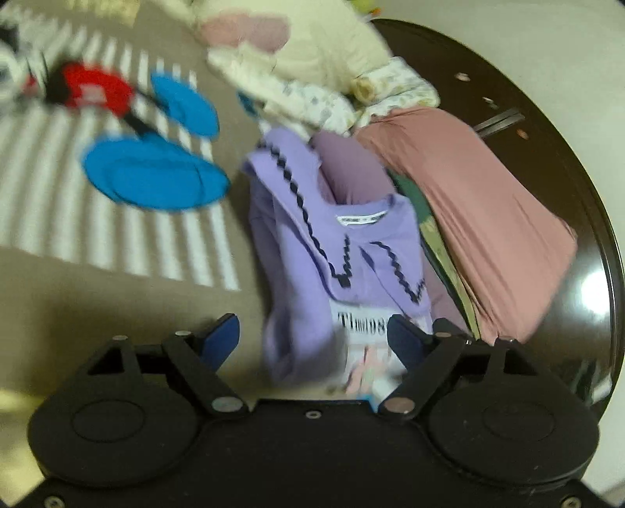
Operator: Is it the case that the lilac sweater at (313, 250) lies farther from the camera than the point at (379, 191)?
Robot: No.
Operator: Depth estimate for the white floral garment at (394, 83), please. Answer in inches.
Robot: 25.9 in.
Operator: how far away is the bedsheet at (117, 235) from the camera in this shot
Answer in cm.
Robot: 15.0 cm.
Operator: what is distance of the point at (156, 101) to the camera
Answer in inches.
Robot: 9.0 in.
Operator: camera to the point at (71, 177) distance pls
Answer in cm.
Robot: 13.4 cm.
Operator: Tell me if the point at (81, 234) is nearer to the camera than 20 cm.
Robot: Yes.
